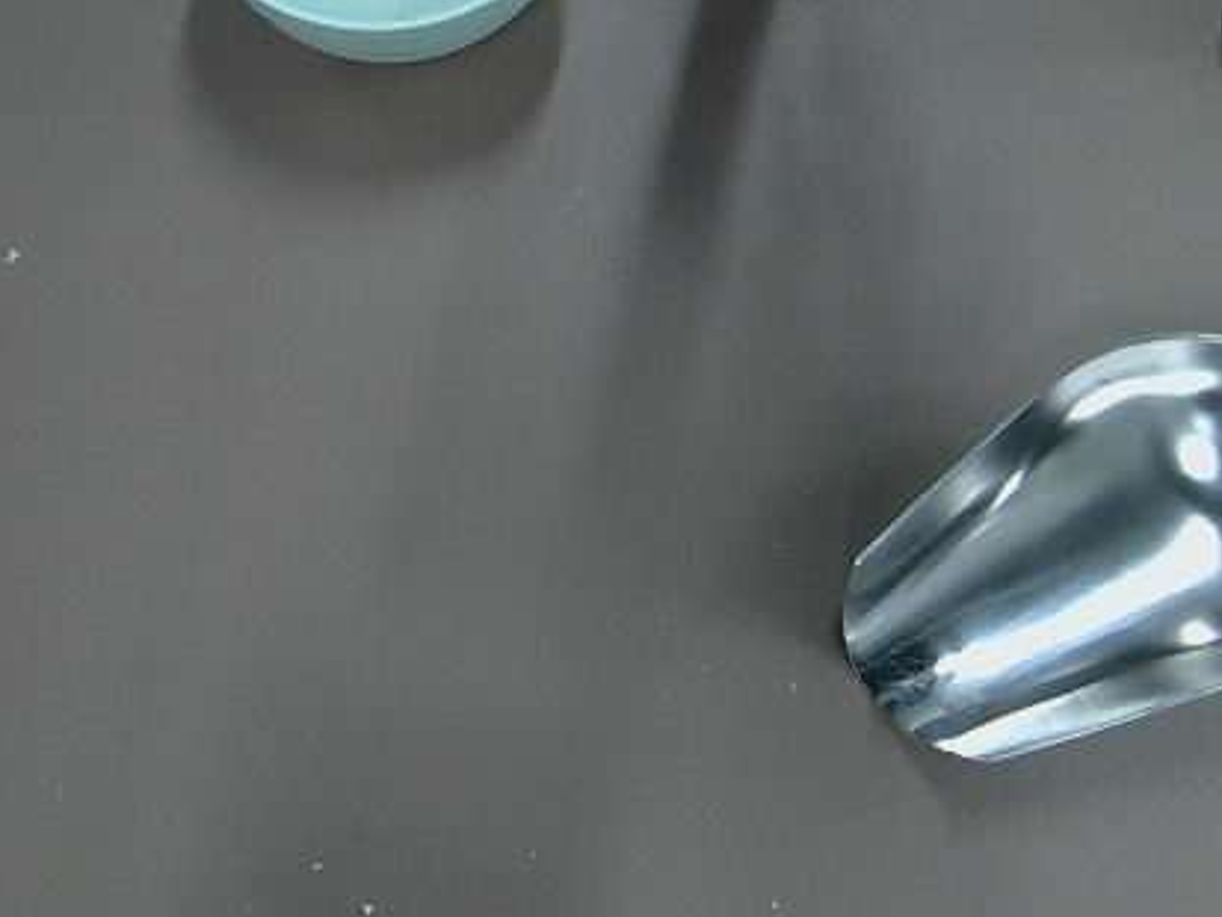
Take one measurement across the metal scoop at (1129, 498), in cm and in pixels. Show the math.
Actual size ≈ 9.8 cm
Endpoints: (1084, 364), (1195, 695)
Apparent size = √((1195 - 1084)² + (695 - 364)²) = 349 px
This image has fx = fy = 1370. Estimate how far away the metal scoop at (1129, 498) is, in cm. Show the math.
Depth = focal length · actual size / apparent size = 1370 · 9.8 / 349 = 38.5 cm
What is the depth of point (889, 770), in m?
0.405
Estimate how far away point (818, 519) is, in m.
0.429
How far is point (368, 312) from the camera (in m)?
0.460
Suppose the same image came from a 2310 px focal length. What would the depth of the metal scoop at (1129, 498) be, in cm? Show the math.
Depth = focal length · actual size / apparent size = 2310 · 9.8 / 349 = 64.9 cm
